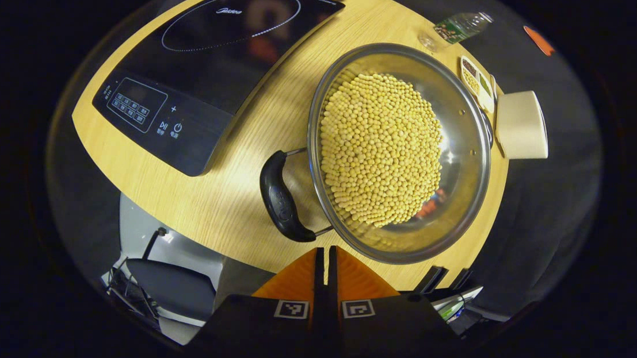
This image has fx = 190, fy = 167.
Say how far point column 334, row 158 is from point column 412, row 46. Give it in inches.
12.0 inches
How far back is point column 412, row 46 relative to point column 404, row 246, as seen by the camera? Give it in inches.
1.7 inches
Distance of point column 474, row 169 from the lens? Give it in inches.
7.5 inches
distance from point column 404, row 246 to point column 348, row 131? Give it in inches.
6.2 inches
